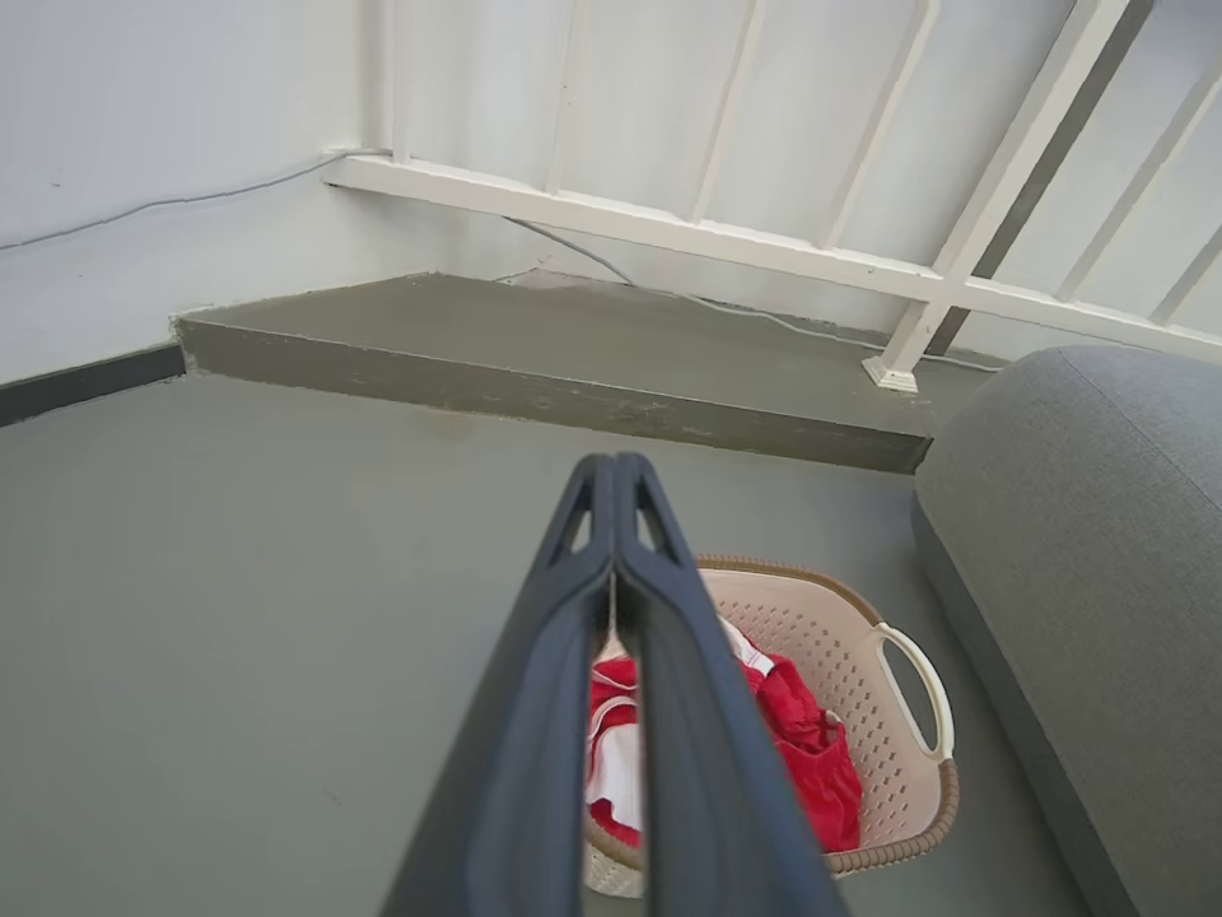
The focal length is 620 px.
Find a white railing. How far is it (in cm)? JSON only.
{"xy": [940, 284], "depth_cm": 88.1}
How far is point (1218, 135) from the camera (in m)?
0.810
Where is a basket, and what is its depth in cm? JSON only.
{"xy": [798, 613], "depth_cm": 53.1}
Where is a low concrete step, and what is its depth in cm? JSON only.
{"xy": [567, 352], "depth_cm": 85.8}
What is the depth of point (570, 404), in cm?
82.4
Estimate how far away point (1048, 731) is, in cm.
49.7
